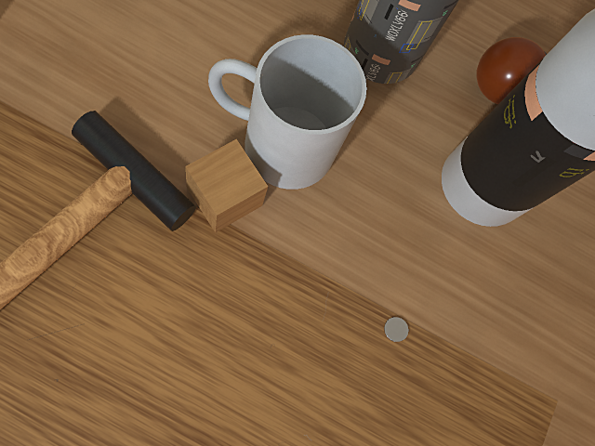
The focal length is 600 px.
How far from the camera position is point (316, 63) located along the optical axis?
1.453 ft

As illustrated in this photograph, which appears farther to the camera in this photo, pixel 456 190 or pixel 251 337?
pixel 456 190

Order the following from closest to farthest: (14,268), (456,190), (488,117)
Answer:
(14,268) < (488,117) < (456,190)

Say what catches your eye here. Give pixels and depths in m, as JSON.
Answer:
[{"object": "hammer", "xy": [33, 257], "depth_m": 0.418}, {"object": "ball", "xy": [507, 66], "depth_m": 0.496}, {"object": "mug", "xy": [302, 99], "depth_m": 0.495}]

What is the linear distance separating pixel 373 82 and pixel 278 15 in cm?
10.4

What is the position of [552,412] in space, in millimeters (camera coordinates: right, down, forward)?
(192, 143, 468)

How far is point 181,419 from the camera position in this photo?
16.71 inches

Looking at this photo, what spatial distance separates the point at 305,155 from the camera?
42.6 centimetres

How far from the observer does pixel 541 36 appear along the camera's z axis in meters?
0.57

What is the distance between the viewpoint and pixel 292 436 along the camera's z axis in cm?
43.3

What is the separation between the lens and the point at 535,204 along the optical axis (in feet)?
1.51

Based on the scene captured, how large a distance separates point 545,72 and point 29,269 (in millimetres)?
360

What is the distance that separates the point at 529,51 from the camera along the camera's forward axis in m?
0.49

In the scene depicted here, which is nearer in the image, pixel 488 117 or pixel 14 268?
pixel 14 268

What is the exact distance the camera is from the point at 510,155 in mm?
411

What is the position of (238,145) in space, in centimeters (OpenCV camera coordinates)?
(-4.4, -5.8, 44.6)

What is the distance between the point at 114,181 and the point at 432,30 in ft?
0.87

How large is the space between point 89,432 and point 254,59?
326mm
